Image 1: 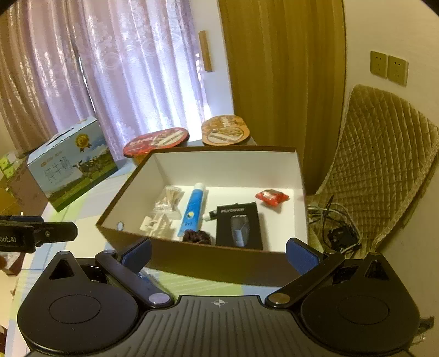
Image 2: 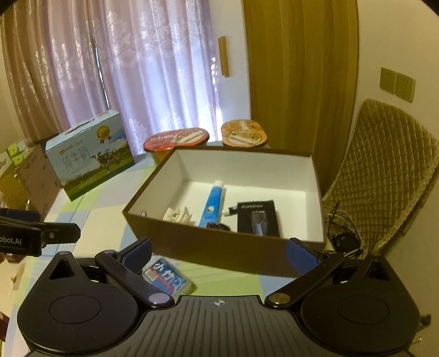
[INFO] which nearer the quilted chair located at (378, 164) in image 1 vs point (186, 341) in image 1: point (186, 341) in image 1
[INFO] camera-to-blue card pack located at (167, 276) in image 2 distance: 31.9 cm
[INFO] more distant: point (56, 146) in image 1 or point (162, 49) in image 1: point (162, 49) in image 1
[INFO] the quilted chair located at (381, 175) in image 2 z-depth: 55.8 cm
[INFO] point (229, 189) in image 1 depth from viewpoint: 48.1 cm
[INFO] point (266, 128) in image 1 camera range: 71.2 cm
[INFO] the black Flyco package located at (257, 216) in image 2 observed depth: 37.8 cm
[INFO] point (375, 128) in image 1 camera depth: 50.5 cm
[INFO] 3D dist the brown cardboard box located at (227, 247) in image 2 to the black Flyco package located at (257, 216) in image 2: 10.7 cm
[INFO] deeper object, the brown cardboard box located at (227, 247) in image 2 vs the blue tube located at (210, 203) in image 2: the blue tube
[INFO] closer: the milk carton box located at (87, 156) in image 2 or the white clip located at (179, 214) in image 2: the white clip
